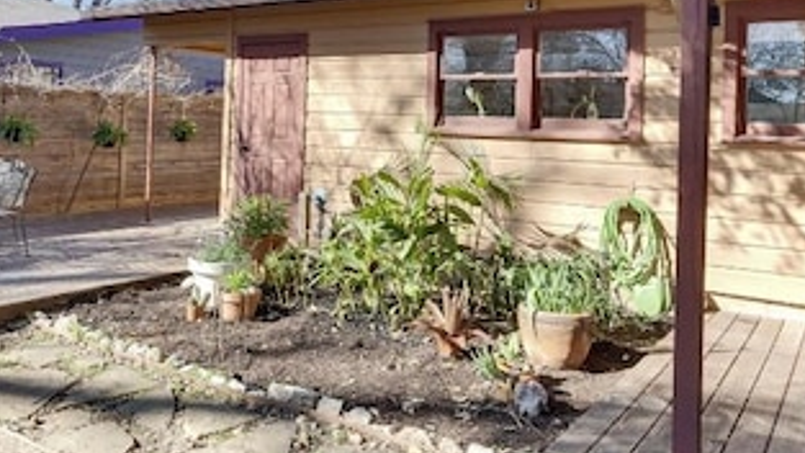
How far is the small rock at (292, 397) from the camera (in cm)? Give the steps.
Opposite edges: (266, 389), (316, 401)
Actual size ≈ 23.5 cm
Size in pixels = √((316 - 266)² + (401 - 389)²) = 51 px
Focal length ≈ 770 px
Distance from the camera = focal length × actual size / size in pixels = 770 × 23.5 / 51 = 354.8 cm
